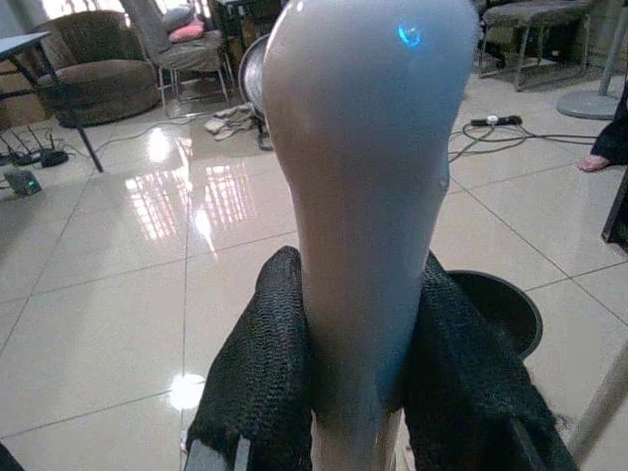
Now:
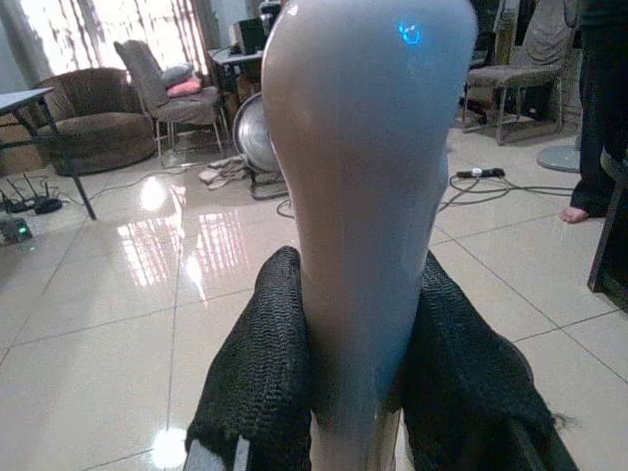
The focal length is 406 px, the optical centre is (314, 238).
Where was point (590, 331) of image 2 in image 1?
[602, 282]
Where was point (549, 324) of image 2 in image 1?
[560, 274]
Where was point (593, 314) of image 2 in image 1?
[606, 264]
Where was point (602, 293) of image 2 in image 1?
[616, 243]
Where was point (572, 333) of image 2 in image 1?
[583, 283]
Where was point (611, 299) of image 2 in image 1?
[625, 250]
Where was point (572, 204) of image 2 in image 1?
[593, 152]
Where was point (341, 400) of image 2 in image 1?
on the gripper
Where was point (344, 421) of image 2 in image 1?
on the gripper
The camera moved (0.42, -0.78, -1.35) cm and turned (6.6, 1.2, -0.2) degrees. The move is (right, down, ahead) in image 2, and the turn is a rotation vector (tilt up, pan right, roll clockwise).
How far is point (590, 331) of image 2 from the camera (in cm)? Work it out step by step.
Same point in image 1: (602, 282)
Lens distortion: small
Corrected for the turn = (602, 282) rotated by (-6.6, -1.2, 0.2) degrees = (595, 330)
Disparity in x = 595 - 590 = 5 px, too small to triangulate
Depth ≈ 108.5 cm
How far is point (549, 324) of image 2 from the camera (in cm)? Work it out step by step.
Same point in image 1: (560, 274)
Lens distortion: small
Corrected for the turn = (560, 274) rotated by (-6.6, -1.2, 0.2) degrees = (552, 322)
Disparity in x = 552 - 549 = 3 px, too small to triangulate
Depth ≈ 112.2 cm
